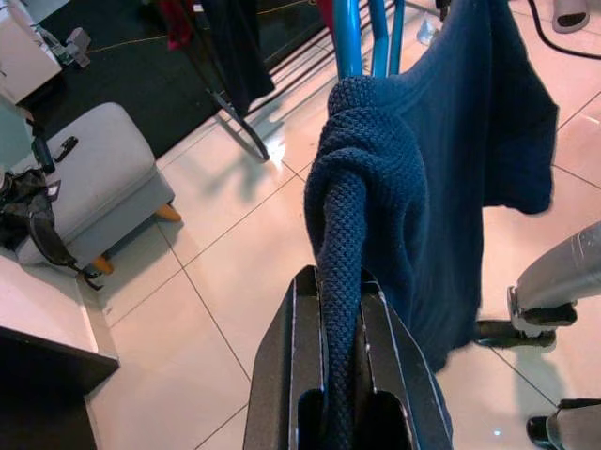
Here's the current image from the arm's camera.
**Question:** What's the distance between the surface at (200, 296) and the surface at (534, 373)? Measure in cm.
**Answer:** My estimate is 99.3 centimetres.

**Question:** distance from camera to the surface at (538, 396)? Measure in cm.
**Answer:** Looks like 87.6 centimetres.

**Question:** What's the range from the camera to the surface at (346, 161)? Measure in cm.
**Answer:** 8.4 centimetres from the camera.

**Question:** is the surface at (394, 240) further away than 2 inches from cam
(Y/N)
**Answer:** Y.

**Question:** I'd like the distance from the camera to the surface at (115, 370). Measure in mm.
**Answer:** It's roughly 1258 millimetres from the lens.

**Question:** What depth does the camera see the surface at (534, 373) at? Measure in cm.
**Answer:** Roughly 90.0 centimetres from the viewpoint.

